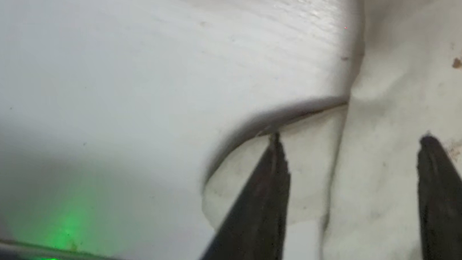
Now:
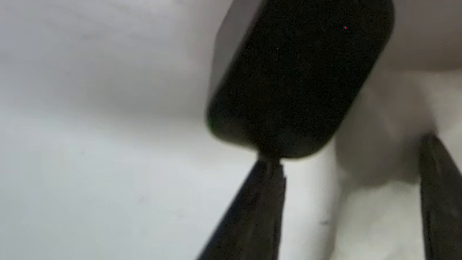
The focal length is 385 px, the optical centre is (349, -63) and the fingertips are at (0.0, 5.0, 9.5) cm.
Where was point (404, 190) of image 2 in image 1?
[416, 27]
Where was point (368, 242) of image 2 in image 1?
[388, 61]
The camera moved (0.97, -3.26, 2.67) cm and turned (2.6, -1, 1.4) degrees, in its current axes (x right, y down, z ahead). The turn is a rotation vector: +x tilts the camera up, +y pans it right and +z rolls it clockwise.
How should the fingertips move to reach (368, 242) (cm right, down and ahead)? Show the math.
Same point in image 1: (388, 61)
Lens distortion: small
Without the rotation = (388, 61) rotated by (-2.6, 1, -1.4) degrees = (399, 80)
Parallax in y = 80 - 242 = -162 px
Pixels from centre = 80 - (-63) = 143 px
Depth = (focal length * move down - pixels from centre * move ahead) / parallax = (385 * (-3.26) - 143 * 2.67) / (-162) = (-1255.1 - 381.81) / (-162) = -1636.91 / (-162) = 10.1 cm
Right of the camera: about 0.5 cm
Down from the camera: about 7.5 cm
From the fingertips = (right, down, depth) - fingertips = (0.5, 7.5, 10.1) - (0.0, 5.0, 9.5) = (0.5, 2.5, 0.6) cm
If I closed now, would that point be between the fingertips? no
